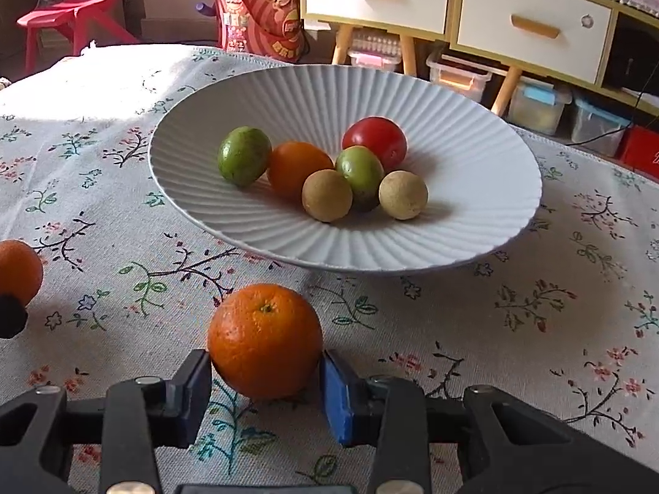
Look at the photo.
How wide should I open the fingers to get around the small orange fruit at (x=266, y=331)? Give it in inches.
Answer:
1.4
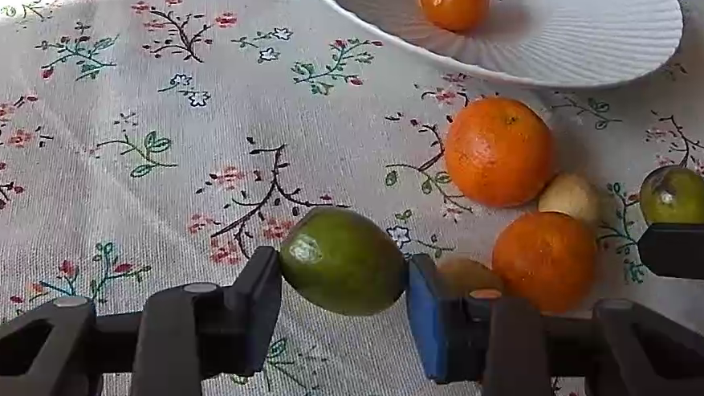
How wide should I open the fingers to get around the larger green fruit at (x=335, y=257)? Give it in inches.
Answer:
1.2
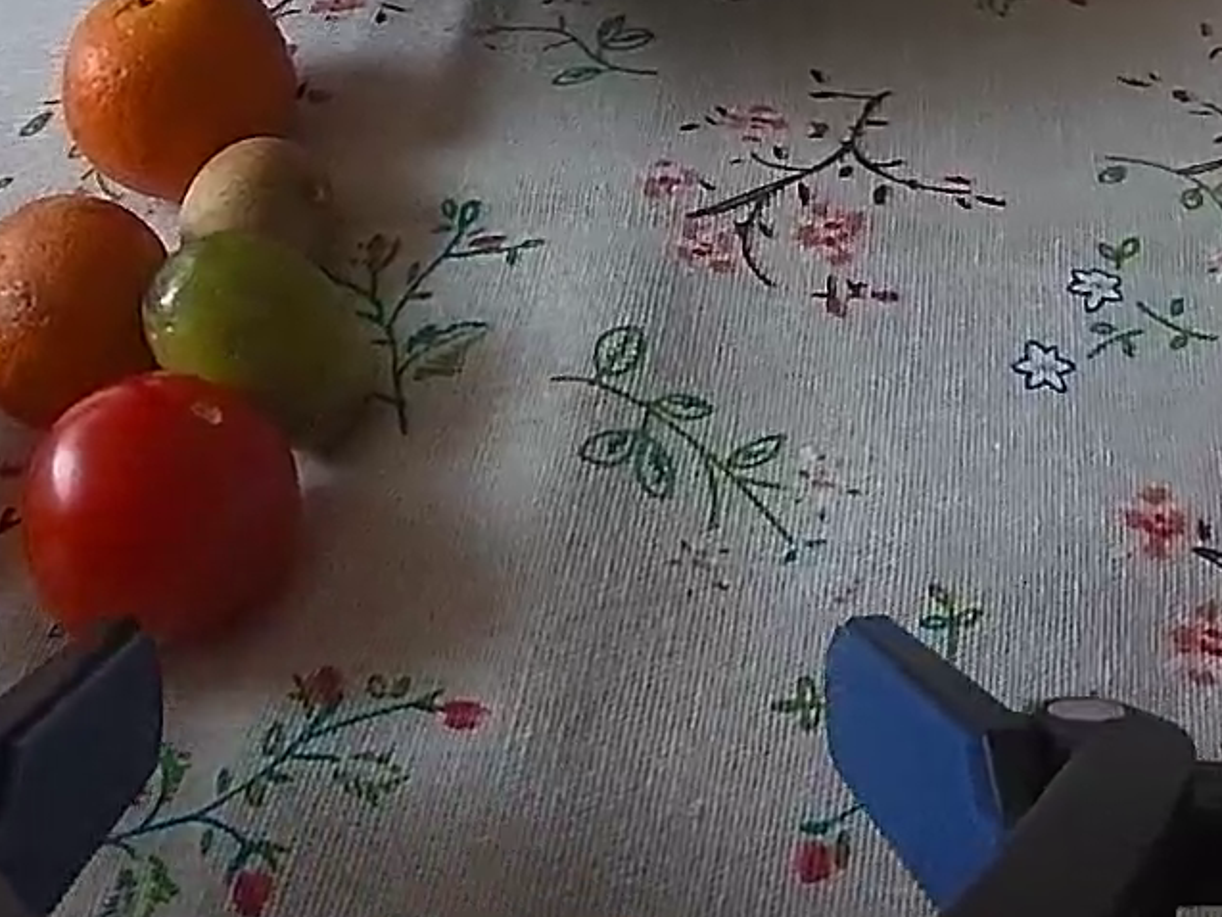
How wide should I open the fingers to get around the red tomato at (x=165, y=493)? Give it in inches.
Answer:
1.4
